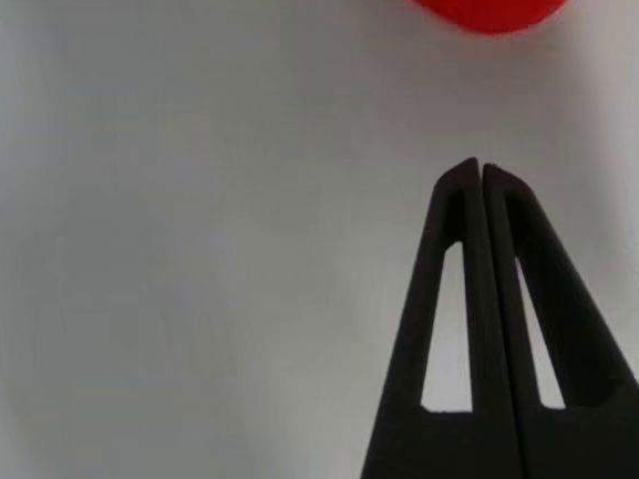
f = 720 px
> When you look at this photo, can you tell me which of the two, the surface at (599,74) or the white tabletop located at (44,310), is positioned farther away from the camera that took it?
The white tabletop located at (44,310).
> Give the 3D distance separating the white tabletop located at (44,310) and the surface at (599,74).
About 14.4 centimeters.
> Find the depth of the surface at (151,247).
About 17.9 centimeters.
> i need the depth for the surface at (39,414)
About 19.0 centimeters.
> The surface at (588,253) — depth?
About 15.4 centimeters.
